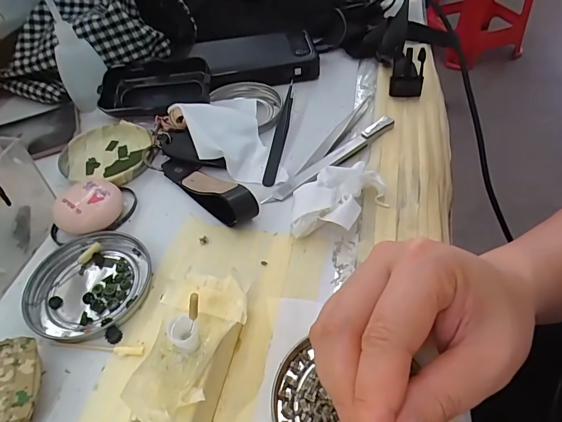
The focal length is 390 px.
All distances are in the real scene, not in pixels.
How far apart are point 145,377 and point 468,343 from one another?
0.476 ft

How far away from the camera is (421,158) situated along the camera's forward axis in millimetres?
320

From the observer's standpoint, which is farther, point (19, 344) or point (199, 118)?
point (199, 118)

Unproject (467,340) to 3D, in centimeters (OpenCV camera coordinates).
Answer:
(7.6, 5.3, 15.9)

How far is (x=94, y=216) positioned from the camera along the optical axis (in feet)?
0.92

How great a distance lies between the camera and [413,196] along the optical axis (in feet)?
0.97

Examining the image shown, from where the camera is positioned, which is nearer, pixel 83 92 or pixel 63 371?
pixel 63 371

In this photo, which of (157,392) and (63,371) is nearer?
(157,392)

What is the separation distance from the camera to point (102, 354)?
0.755 ft

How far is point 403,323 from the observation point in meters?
0.14

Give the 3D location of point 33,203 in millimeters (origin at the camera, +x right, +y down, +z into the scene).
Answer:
(-192, -6, 303)

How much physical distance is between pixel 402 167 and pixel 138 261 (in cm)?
21.3

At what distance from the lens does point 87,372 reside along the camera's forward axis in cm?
22.5

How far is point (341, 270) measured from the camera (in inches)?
10.20

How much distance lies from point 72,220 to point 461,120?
144.2 cm

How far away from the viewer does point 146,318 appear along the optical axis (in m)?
0.24

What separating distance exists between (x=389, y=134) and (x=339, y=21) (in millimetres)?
190

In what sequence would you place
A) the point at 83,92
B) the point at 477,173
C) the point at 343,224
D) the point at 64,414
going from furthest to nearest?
the point at 477,173 → the point at 83,92 → the point at 343,224 → the point at 64,414

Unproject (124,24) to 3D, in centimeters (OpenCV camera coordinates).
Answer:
(-15.4, -18.3, 38.4)

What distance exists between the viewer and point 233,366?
22.0 centimetres

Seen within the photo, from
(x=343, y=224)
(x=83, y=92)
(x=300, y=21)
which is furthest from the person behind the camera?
(x=300, y=21)

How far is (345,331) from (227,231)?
0.15 metres

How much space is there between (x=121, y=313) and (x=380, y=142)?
236 mm
